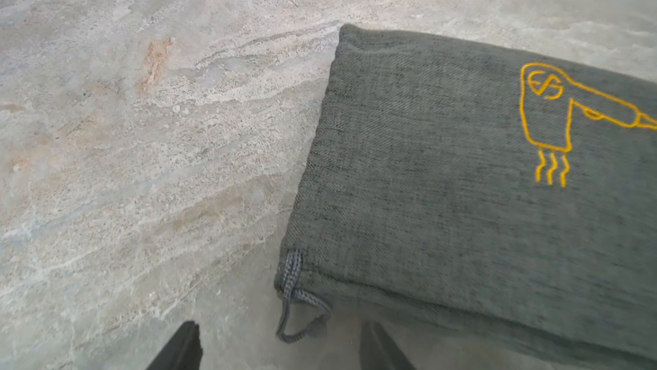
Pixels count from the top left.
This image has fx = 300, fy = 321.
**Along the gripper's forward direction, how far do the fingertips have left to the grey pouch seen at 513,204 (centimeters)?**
Approx. 5.2 centimeters.

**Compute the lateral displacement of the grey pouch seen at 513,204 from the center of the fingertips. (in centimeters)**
Just about 10.2 centimeters right.

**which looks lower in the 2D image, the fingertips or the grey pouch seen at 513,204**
In the 2D image, the fingertips appear lower than the grey pouch seen at 513,204.

